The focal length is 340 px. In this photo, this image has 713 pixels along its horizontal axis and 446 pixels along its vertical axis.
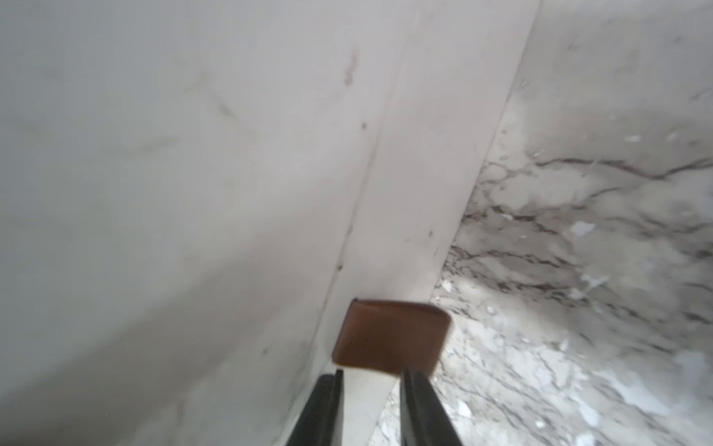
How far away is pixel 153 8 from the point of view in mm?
36

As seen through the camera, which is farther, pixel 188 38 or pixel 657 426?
pixel 657 426

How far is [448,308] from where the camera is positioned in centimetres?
14.5

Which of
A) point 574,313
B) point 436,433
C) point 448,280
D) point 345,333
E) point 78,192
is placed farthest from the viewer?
point 448,280

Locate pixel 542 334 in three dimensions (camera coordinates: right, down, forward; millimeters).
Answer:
(69, 38, 125)

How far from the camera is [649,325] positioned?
106 millimetres

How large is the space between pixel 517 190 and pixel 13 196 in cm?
13.5

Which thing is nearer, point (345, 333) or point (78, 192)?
point (78, 192)

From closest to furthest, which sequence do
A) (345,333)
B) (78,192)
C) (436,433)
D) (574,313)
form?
(78,192) → (436,433) → (345,333) → (574,313)

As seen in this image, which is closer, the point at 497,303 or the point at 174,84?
the point at 174,84

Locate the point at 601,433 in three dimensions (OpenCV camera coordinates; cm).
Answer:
(8.3, 6.6, 11.5)

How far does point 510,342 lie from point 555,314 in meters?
0.020

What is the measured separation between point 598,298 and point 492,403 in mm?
56

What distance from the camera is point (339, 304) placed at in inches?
3.61

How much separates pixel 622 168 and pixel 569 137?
18mm

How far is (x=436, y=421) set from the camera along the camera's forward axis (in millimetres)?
77

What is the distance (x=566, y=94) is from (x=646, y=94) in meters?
0.023

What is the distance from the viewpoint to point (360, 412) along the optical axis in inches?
5.61

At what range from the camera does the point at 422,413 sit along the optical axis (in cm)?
7.9

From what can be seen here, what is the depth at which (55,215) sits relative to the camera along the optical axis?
0.037 m

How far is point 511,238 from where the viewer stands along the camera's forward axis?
0.425 feet

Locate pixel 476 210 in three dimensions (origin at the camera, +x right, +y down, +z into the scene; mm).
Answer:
(50, -5, 137)
